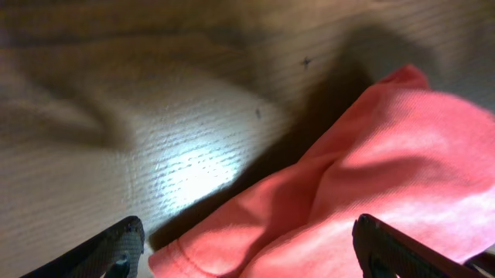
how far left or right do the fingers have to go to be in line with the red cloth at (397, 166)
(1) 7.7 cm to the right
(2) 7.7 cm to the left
1

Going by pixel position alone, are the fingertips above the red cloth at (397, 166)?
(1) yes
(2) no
2

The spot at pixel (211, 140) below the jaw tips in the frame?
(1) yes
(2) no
2

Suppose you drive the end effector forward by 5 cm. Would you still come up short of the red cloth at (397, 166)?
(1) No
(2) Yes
1

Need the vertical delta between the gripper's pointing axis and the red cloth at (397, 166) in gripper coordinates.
0.3 cm up

